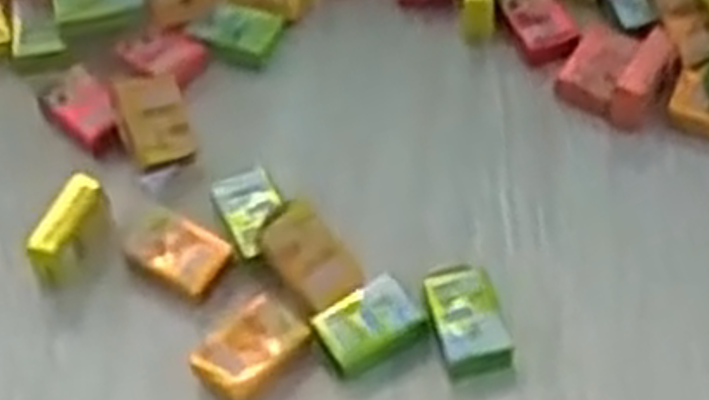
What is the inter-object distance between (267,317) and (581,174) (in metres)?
0.096

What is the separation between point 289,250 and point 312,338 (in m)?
0.023

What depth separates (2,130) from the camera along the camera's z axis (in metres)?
0.387

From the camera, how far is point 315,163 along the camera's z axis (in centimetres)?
37.7

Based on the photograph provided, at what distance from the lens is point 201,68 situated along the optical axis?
1.292ft

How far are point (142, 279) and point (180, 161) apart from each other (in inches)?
1.38

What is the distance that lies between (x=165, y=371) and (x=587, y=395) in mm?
104

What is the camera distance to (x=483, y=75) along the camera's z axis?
1.282 feet

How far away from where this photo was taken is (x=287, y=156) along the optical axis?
378mm

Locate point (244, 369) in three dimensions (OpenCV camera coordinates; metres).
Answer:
(-0.027, 0.041, 0.331)

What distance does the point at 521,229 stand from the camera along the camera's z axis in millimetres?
360

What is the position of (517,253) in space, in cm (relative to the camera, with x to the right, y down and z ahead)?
(4.3, 1.4, 35.5)

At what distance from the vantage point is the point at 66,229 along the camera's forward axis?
348 mm

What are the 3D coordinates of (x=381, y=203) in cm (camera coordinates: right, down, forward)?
(0.7, 0.1, 36.7)

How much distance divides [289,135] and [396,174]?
0.110 feet

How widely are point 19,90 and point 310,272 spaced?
0.368 ft

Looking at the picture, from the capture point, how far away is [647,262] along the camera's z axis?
0.353m

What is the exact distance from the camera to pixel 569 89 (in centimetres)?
38.1
